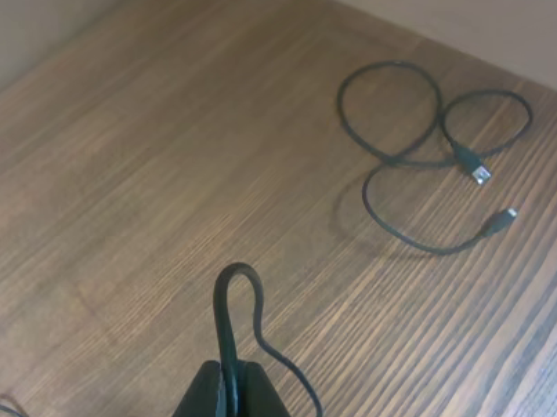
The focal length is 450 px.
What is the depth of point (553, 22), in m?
0.426
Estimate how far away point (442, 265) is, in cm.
39.4
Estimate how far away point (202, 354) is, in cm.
38.6
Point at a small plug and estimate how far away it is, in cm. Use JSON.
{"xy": [469, 159], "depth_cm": 43.6}
